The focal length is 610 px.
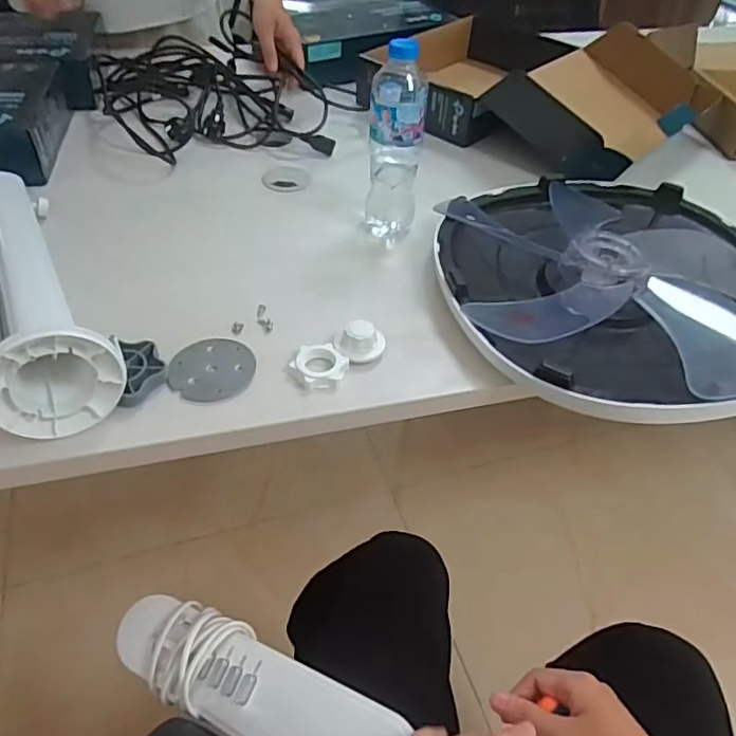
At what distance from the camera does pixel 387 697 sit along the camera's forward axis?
0.652 metres

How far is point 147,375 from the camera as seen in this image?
55.7 cm

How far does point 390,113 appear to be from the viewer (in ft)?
2.157

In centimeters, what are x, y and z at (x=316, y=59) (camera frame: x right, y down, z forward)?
(-9.1, -54.9, 108.0)

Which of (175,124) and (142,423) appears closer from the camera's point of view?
(142,423)

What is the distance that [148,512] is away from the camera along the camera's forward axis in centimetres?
133.9

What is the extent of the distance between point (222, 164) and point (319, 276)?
308 millimetres

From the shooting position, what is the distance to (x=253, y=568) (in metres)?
1.303

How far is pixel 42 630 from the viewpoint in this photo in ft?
3.889

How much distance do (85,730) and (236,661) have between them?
74.5 cm

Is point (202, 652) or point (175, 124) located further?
point (175, 124)

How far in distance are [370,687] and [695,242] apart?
2.154 ft

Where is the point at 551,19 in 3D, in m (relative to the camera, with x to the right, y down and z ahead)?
(0.528, -1.002, 1.743)

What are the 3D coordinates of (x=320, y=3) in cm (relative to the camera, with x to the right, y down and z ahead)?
(-8.9, -69.0, 114.7)

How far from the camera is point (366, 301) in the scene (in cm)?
68.2

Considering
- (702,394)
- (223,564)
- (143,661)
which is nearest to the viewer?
(702,394)

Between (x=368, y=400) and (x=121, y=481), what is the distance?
0.988 m

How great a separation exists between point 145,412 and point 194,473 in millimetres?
876

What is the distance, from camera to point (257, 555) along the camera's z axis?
131.5cm

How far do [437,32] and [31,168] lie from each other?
75.2 cm

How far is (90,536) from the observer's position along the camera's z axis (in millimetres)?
1308

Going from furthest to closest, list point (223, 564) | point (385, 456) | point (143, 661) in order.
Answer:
1. point (385, 456)
2. point (223, 564)
3. point (143, 661)

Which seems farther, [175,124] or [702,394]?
[175,124]
